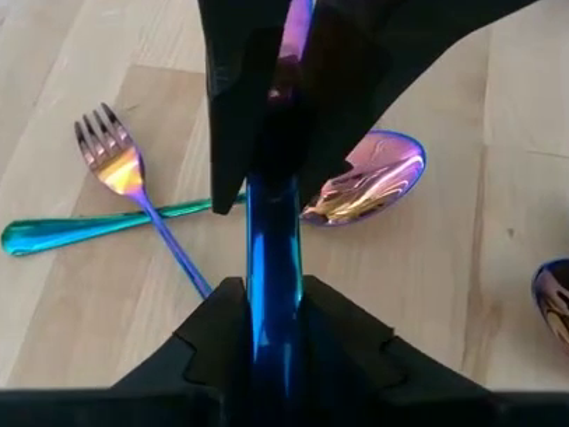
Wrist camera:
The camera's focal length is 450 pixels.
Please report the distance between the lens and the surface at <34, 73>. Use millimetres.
Close to 252 mm.
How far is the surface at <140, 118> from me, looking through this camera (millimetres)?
238 mm.
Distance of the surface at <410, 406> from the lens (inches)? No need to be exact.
Depth: 2 in.
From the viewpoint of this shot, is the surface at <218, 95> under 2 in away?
No.
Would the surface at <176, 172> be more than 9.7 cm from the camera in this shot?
Yes.
